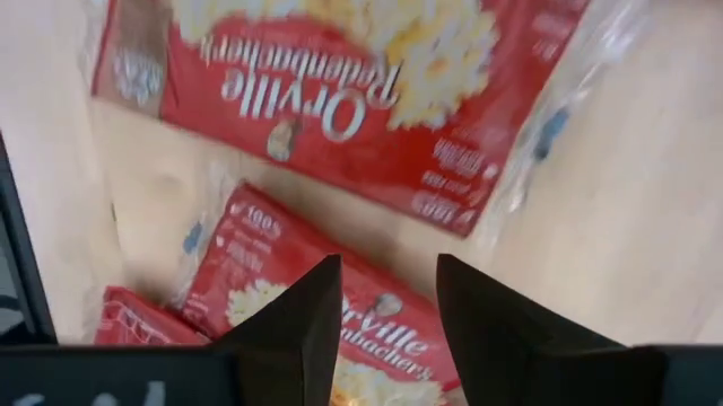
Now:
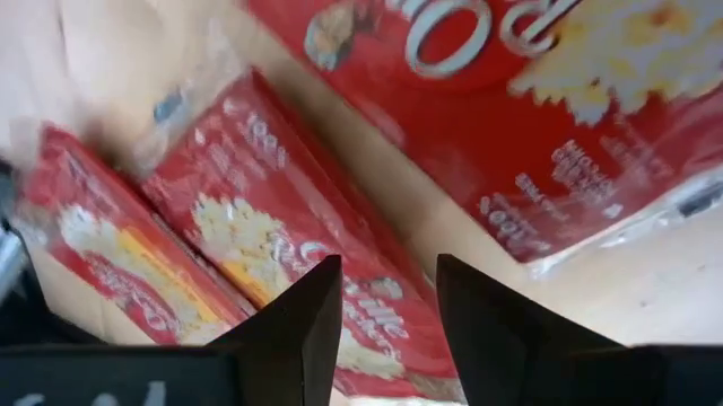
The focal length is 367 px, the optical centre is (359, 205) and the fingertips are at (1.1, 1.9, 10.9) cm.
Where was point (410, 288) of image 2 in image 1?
[410, 299]
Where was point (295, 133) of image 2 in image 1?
[281, 208]
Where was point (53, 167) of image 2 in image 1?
[113, 323]
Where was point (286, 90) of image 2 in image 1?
[270, 190]
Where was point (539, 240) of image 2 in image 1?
[463, 213]
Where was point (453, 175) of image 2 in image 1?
[387, 191]
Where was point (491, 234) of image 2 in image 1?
[434, 223]
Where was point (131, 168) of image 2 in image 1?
[173, 299]
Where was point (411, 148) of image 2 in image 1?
[355, 184]
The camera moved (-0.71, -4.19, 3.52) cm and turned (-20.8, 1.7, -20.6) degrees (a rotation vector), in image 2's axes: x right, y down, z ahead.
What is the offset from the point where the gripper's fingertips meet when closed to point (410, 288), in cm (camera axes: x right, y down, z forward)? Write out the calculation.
Match in image 1: (410, 299)
Lens distortion: small
Without the rotation = (410, 299) rotated by (20.8, -1.7, 20.6) degrees = (386, 176)
Shift in y = 176 - 288 = -112 px
Pixels from centre = 176 - 205 = -29 px
Depth = (focal length * move down - pixels from centre * move ahead) / shift = (367 * (-4.19) - (-29) * 3.52) / (-112) = (-1537.73 - (-102.08)) / (-112) = -1435.65 / (-112) = 12.8 cm
Right of the camera = (x - centre x) * depth / focal length = (410 - 359) * 12.8 / 367 = 1.8 cm
Down from the camera = (y - centre y) * depth / focal length = (288 - 205) * 12.8 / 367 = 2.9 cm
From the fingertips = (right, down, depth) - fingertips = (1.8, 2.9, 12.8) - (1.1, 1.9, 10.9) = (0.7, 1.0, 1.9) cm
Between the fingers? maybe
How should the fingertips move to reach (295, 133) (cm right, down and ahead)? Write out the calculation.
Match in image 1: (281, 208)
Lens distortion: small
Without the rotation = (281, 208) rotated by (20.8, -1.7, 20.6) degrees = (292, 38)
Shift in y = 38 - 133 = -95 px
Pixels from centre = 38 - 205 = -167 px
Depth = (focal length * move down - pixels from centre * move ahead) / shift = (367 * (-4.19) - (-167) * 3.52) / (-95) = (-1537.73 - (-587.84)) / (-95) = -949.89 / (-95) = 10.0 cm
Right of the camera = (x - centre x) * depth / focal length = (295 - 359) * 10.0 / 367 = -1.7 cm
Down from the camera = (y - centre y) * depth / focal length = (133 - 205) * 10.0 / 367 = -2.0 cm
From the fingertips = (right, down, depth) - fingertips = (-1.7, -2.0, 10.0) - (1.1, 1.9, 10.9) = (-2.8, -3.9, -0.9) cm
Between the fingers? no
